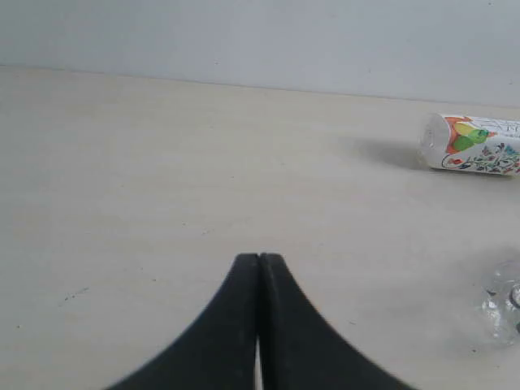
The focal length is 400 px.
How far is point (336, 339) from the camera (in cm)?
7.5
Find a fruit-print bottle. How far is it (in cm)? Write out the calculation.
Position in the image: (475, 145)
Edge pixels: (468, 172), (473, 117)
Apparent size = √((473 − 468)² + (172 − 117)²) = 55 px
Real size ≈ 7.1 cm
Distance = focal length × real size / apparent size = 400 × 7.1 / 55 = 51.6 cm
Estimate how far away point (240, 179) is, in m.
0.458
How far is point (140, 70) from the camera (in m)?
0.663
